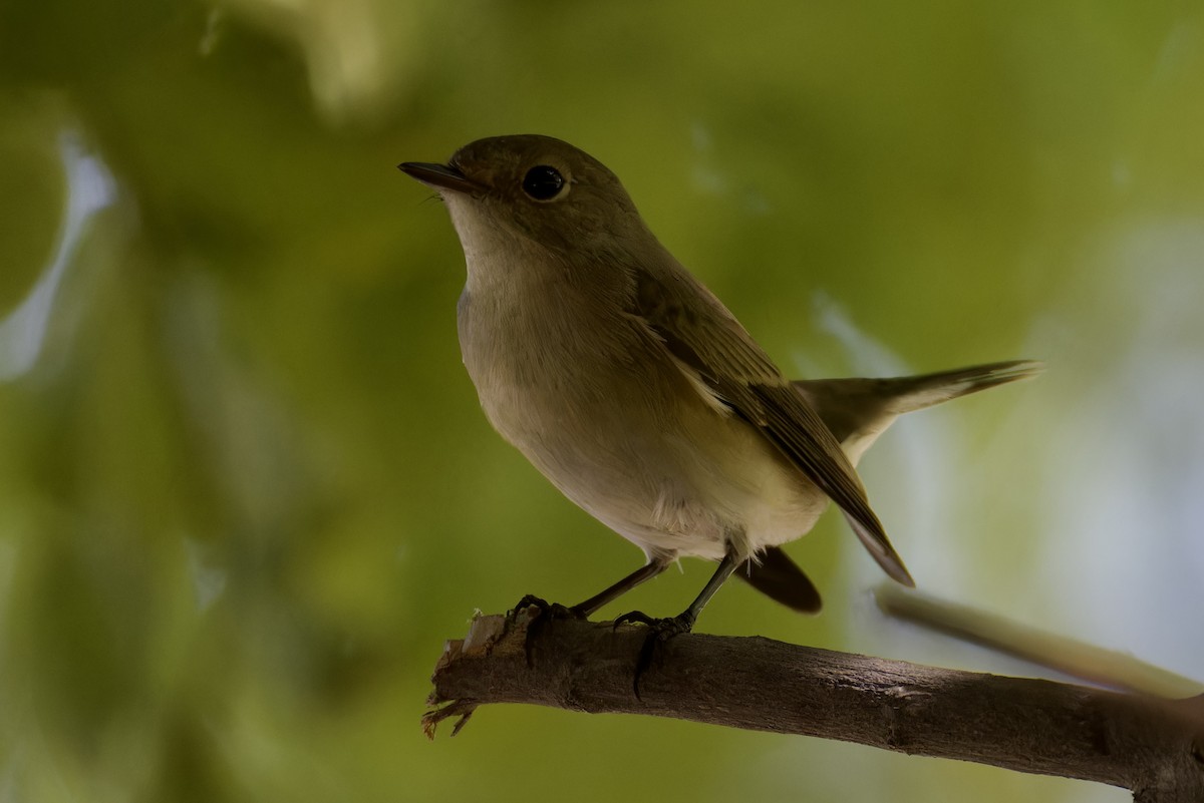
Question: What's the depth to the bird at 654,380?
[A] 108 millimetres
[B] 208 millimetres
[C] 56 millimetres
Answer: [B] 208 millimetres

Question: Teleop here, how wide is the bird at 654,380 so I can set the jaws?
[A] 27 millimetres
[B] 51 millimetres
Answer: [B] 51 millimetres

